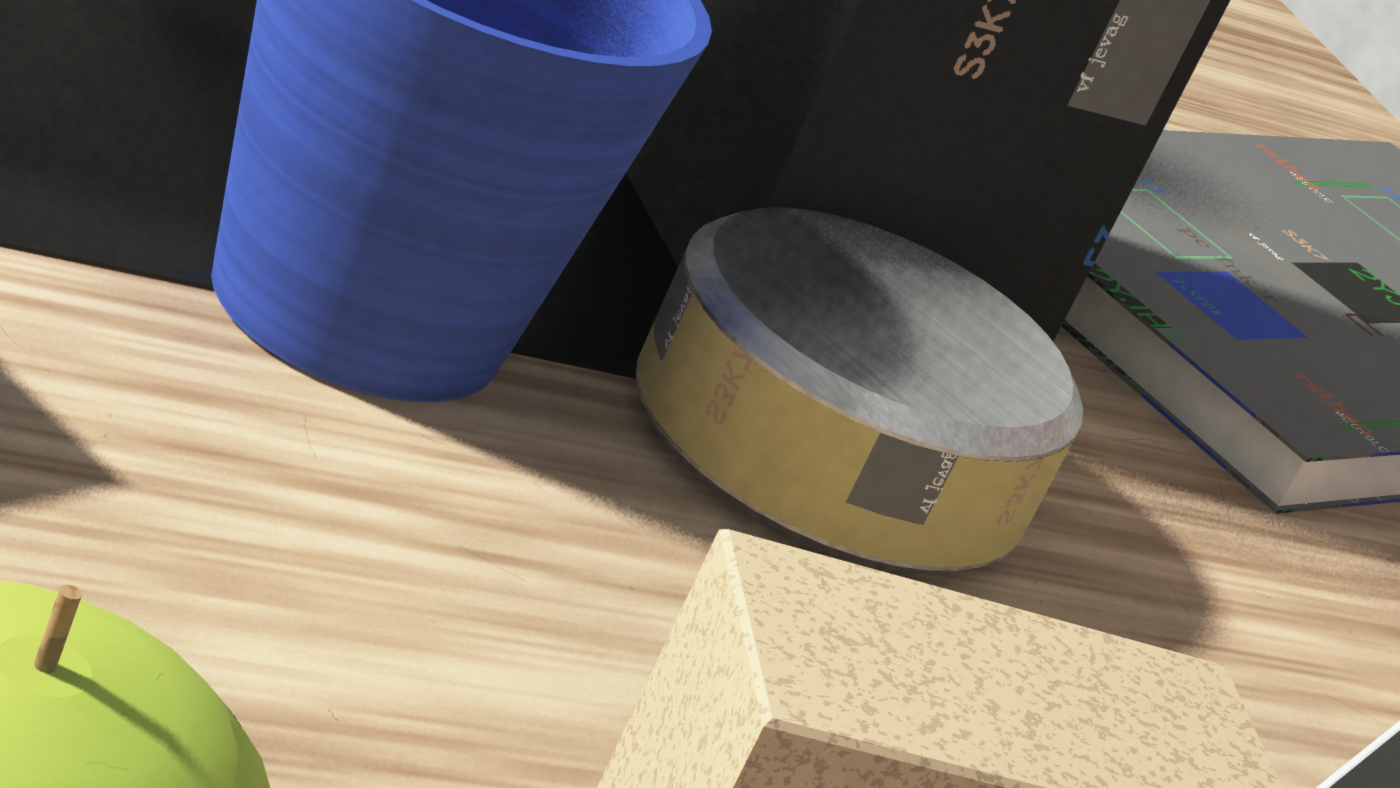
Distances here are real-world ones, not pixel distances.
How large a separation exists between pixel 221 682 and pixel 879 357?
15.7 cm

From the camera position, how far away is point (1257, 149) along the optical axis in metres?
0.803

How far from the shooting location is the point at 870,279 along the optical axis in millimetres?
564

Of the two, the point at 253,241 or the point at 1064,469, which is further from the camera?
the point at 1064,469

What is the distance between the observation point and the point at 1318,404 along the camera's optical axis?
0.657 m

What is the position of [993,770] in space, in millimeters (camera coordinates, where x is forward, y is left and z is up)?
(312, -32, -41)

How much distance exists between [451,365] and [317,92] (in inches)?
2.37

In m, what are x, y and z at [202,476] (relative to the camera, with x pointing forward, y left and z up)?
(0.478, 0.084, -0.014)

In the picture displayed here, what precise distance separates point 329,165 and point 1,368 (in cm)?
6.6

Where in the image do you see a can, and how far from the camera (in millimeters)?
(857, 391), 520 millimeters

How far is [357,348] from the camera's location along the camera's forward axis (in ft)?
1.686

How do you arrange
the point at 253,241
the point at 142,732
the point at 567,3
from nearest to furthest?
1. the point at 142,732
2. the point at 253,241
3. the point at 567,3

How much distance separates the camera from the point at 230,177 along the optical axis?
52.2 cm

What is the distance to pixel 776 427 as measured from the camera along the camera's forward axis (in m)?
0.524

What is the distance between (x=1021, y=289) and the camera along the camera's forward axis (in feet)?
2.026

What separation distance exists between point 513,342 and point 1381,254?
0.321 meters

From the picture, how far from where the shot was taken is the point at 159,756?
0.305 meters

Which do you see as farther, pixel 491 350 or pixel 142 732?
pixel 491 350
